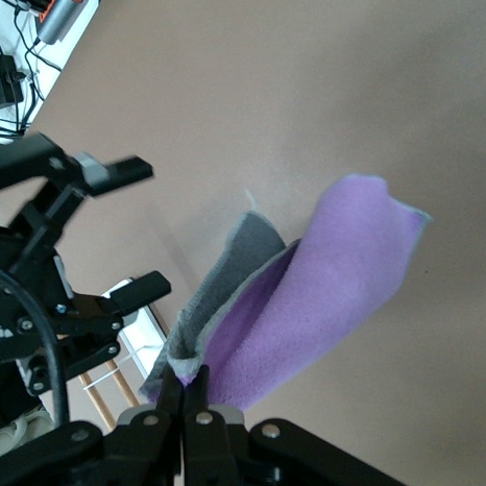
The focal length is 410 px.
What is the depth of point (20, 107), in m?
0.739
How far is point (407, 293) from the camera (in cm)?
42.5
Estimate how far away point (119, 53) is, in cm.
55.4
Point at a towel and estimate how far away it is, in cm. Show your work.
Pixel: (294, 308)
Opposite edges: (269, 258), (341, 340)
Size in pixels = sqrt((341 - 269)^2 + (340 - 258)^2) = 109 px
True size: about 4.9 cm
Depth = focal length * true size / size in pixels = 410 * 4.9 / 109 = 18.4 cm
